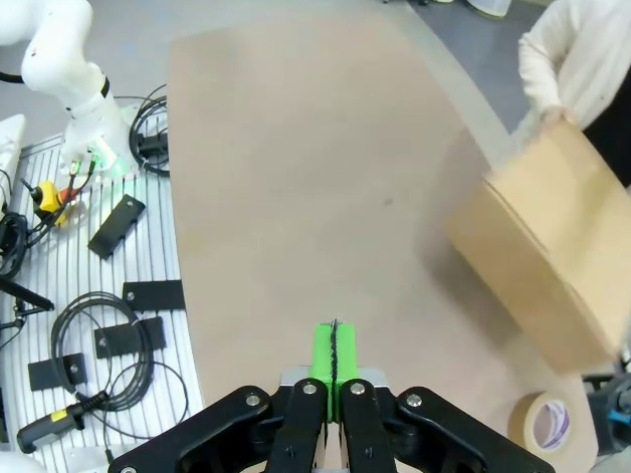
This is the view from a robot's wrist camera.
How far does the camera sit from the spot at pixel [289, 198]?
Answer: 0.600 m
Estimate the camera's range to the spot at pixel [374, 407].
Answer: 0.095 m
depth of the spot at pixel [221, 205]
Answer: 0.588 m
Is the spot at pixel [166, 424] or the spot at pixel [207, 418] the nearer one?
Answer: The spot at pixel [207, 418]
Please determine whether the spot at pixel [374, 387] is closer to the camera than the spot at pixel [62, 221]. Reply YES or NO.
Answer: YES
Can you measure the spot at pixel [374, 407] to the spot at pixel [221, 205]?
Answer: 0.532 m
